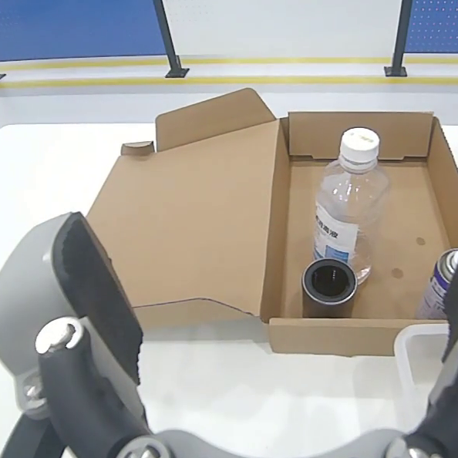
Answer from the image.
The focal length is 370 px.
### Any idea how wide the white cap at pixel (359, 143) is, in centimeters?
3cm

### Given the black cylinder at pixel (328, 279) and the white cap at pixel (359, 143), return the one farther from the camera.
the black cylinder

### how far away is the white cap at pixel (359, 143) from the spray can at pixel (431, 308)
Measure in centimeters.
17cm

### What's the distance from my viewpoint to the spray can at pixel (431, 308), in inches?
13in

